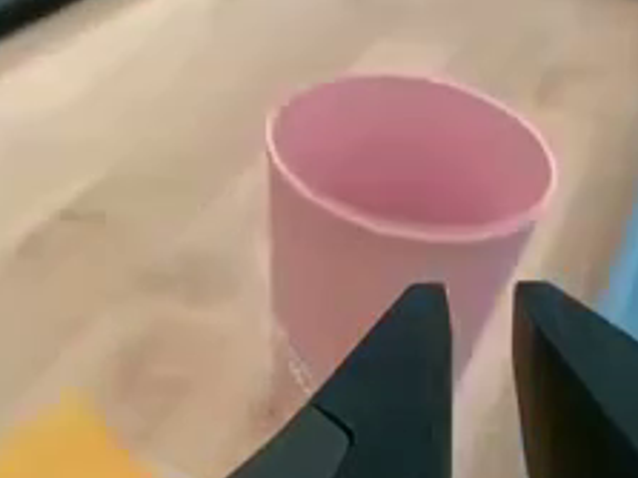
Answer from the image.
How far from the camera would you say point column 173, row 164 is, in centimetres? Estimated at 41.4 centimetres.
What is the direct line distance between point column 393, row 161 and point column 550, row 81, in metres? They're about 0.271 metres apart.
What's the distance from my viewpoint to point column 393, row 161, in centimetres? Its depth is about 29.2 centimetres.
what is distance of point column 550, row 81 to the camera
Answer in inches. The camera is 20.8 inches from point column 550, row 81.
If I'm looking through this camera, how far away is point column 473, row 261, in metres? It's about 0.235 metres away.
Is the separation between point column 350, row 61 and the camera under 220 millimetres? no
